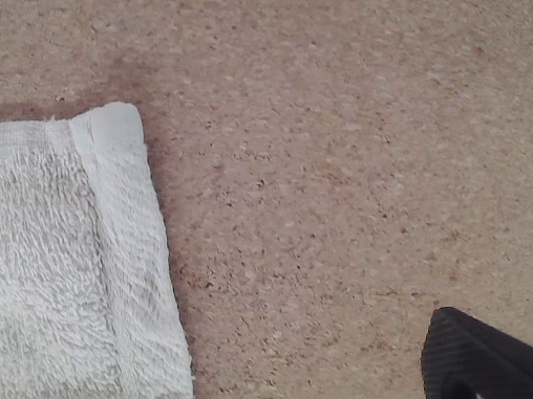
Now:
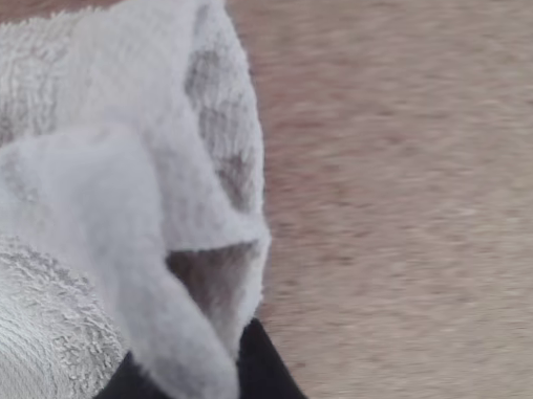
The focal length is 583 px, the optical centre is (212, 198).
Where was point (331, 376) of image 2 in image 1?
out of view
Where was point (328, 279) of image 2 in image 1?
out of view
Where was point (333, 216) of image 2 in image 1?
out of view
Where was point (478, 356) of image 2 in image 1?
out of view
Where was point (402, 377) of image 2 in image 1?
out of view
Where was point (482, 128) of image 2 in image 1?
out of view
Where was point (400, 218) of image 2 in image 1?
out of view
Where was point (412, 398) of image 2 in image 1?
out of view
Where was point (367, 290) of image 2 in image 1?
out of view
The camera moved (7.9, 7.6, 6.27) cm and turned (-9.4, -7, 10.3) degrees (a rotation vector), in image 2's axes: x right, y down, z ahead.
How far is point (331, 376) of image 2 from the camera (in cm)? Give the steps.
Match in image 1: out of view, so can't triangulate
Depth ≈ 10.9 cm
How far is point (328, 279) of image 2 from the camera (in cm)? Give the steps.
Match in image 1: out of view, so can't triangulate
Depth ≈ 10.2 cm
